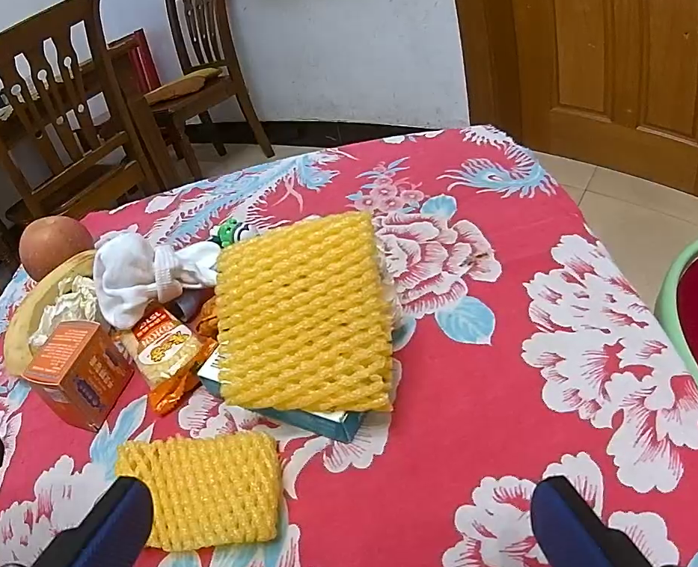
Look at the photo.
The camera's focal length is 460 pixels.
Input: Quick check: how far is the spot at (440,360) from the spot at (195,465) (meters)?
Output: approximately 0.131 m
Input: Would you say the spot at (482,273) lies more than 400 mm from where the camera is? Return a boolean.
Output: false
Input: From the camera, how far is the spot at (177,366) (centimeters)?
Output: approximately 23.7 cm
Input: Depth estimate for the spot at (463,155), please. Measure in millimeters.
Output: approximately 414 mm
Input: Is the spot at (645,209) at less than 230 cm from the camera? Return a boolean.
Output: true
